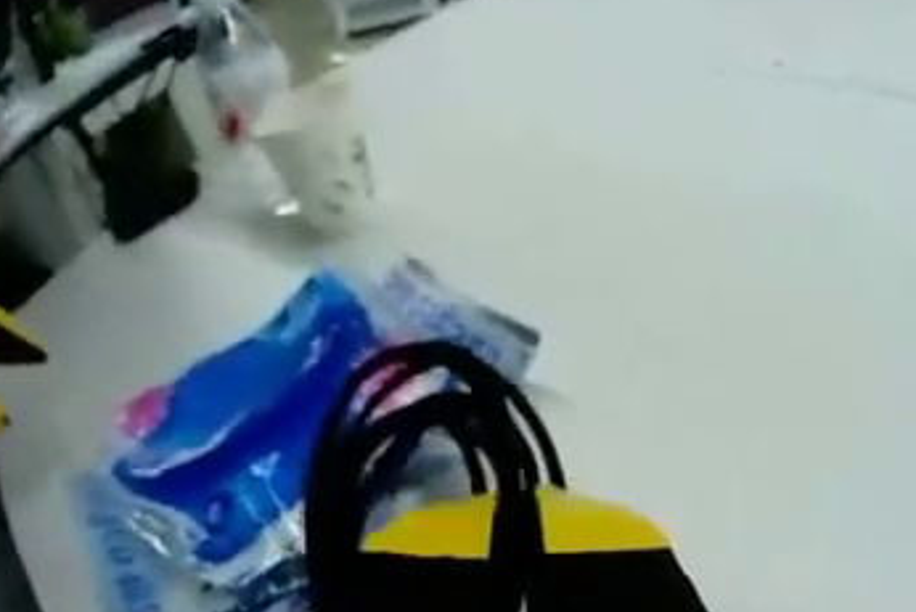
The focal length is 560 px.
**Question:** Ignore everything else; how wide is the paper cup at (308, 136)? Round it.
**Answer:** about 6cm

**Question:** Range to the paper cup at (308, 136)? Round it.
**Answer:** about 30cm

